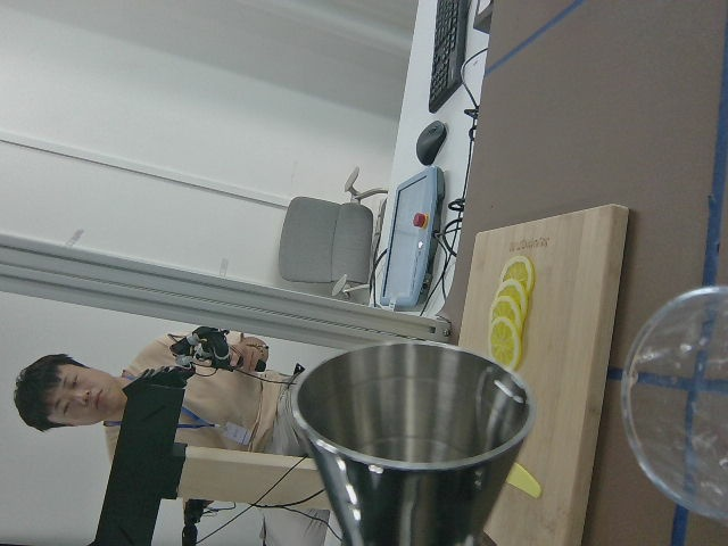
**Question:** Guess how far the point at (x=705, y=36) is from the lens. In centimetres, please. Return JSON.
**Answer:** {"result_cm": 41.3}

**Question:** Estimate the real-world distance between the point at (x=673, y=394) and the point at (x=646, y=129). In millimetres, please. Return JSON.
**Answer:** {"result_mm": 358}

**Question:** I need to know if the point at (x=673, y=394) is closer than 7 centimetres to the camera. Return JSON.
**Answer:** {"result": false}

